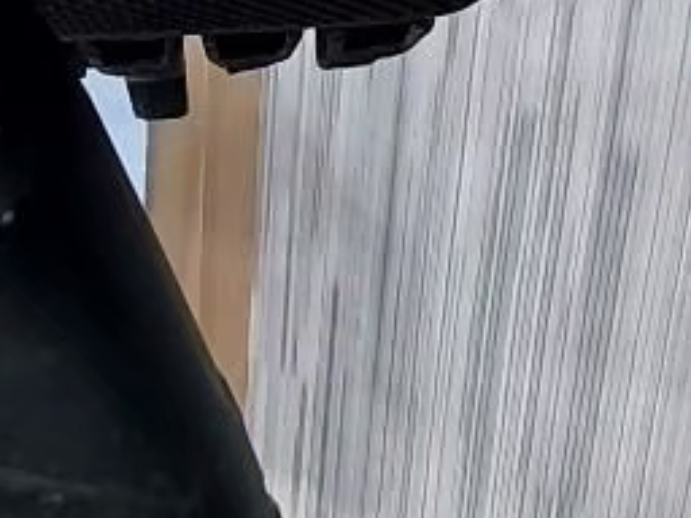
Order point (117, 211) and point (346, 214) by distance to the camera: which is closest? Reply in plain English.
That's point (117, 211).
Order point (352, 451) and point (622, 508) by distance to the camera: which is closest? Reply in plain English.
That's point (622, 508).
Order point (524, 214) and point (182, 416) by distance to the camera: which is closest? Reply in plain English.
That's point (182, 416).
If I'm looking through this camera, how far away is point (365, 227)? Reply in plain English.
Around 35.5 inches.
